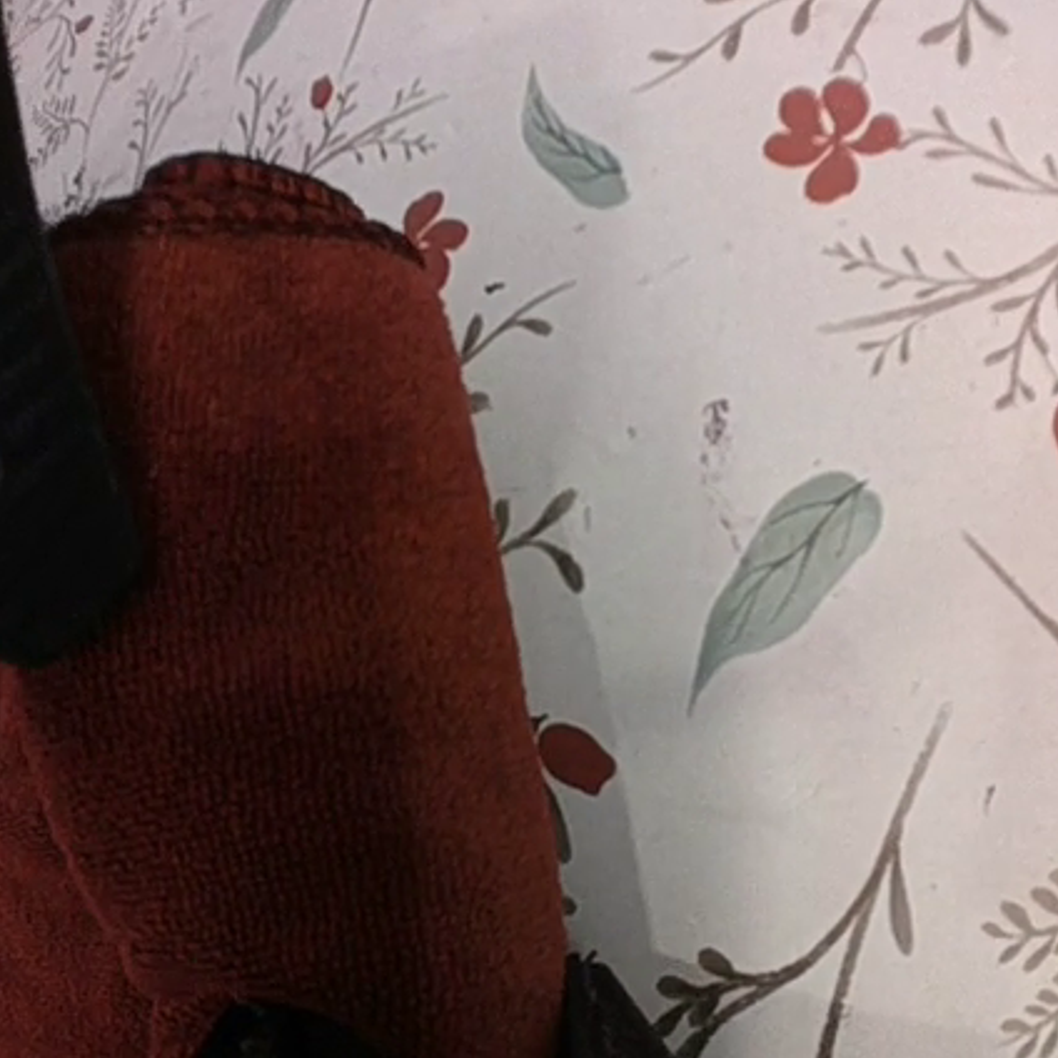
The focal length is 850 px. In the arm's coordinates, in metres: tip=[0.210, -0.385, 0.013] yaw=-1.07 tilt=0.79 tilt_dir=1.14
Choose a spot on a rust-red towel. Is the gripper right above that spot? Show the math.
Rust-red towel: pixel (268, 797)
Spot straight below the gripper: (433, 1001)
Gap right in the image: about -0.003 m
Gap up in the image: about 0.027 m
Image right, in the arm's axes = (cos(yaw), sin(yaw)) = (cos(-1.07), sin(-1.07)) = (0.480, -0.877)
Image up, in the arm's axes = (-sin(yaw), cos(yaw)) = (0.877, 0.480)
Move = gap right * image right + gap up * image up = -0.003 * (0.480, -0.877) + 0.027 * (0.877, 0.480) = (0.022, 0.016) m
Target = tip + move = (0.210, -0.385) + (0.022, 0.016) = (0.232, -0.369) m
Length of the move = sqrt(0.022^2 + 0.016^2) = 0.027 m
Lined up (within 0.02 m)? 0.027 >= 0.02, so no
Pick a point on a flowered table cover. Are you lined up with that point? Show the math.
Flowered table cover: pixel (832, 283)
Spot straight below the gripper: (433, 1001)
Gap right in the image: about 0.051 m
Gap up in the image: about 0.084 m
Image right, in the arm's axes = (cos(yaw), sin(yaw)) = (cos(-1.07), sin(-1.07)) = (0.480, -0.877)
Image up, in the arm's axes = (-sin(yaw), cos(yaw)) = (0.877, 0.480)
Move = gap right * image right + gap up * image up = 0.051 * (0.480, -0.877) + 0.084 * (0.877, 0.480) = (0.098, -0.004) m
Target = tip + move = (0.210, -0.385) + (0.098, -0.004) = (0.308, -0.389) m
Length of the move = sqrt(0.098^2 + (-0.004)^2) = 0.098 m
Lined up (within 0.02 m)? 0.098 >= 0.02, so no
